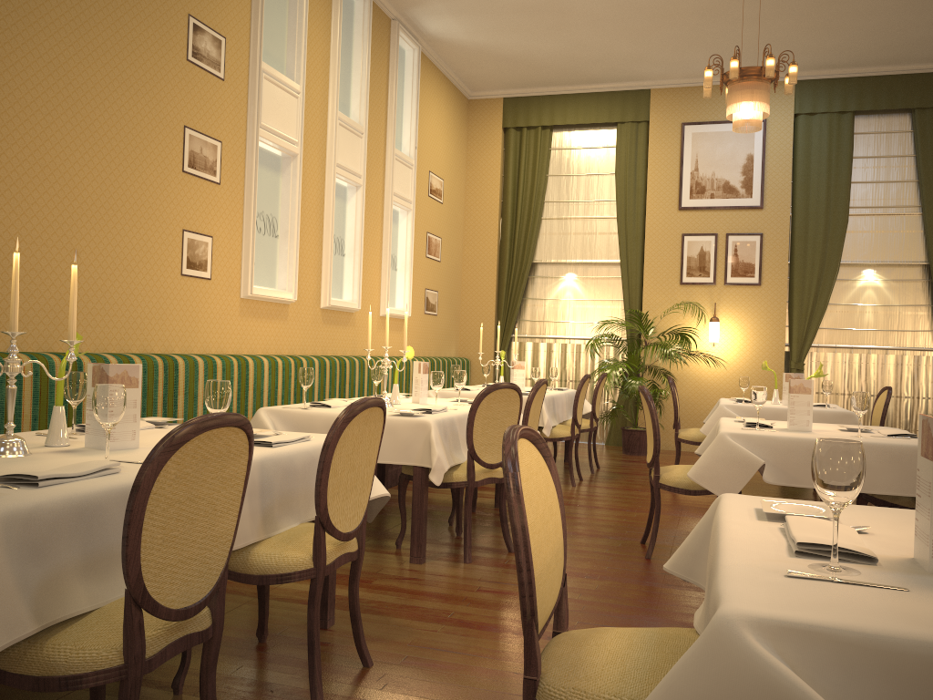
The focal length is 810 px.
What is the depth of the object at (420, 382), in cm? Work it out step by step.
Opposite edges: (421, 360), (419, 403)
True span ≈ 28.2 cm
Span in pixels = √((421 − 419)² + (403 − 360)²) = 43 px
Distance = focal length × true span / span in pixels = 810 × 28.2 / 43 = 531.2 cm
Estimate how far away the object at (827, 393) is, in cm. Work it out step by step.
Opposite edges: (827, 379), (827, 407)
True span ≈ 23.1 cm
Span in pixels = 407 − 379 = 28 px
Distance = focal length × true span / span in pixels = 810 × 23.1 / 28 = 668.2 cm
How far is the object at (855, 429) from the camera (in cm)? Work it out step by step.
Opposite edges: (839, 430), (876, 430)
True span ≈ 20.4 cm
Span in pixels = 876 − 839 = 37 px
Distance = focal length × true span / span in pixels = 810 × 20.4 / 37 = 446.6 cm
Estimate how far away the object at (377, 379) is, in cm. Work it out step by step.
Opposite edges: (373, 368), (377, 395)
True span ≈ 18.6 cm
Span in pixels = √((377 − 373)² + (395 − 368)²) = 27 px
Distance = focal length × true span / span in pixels = 810 × 18.6 / 27 = 558.0 cm
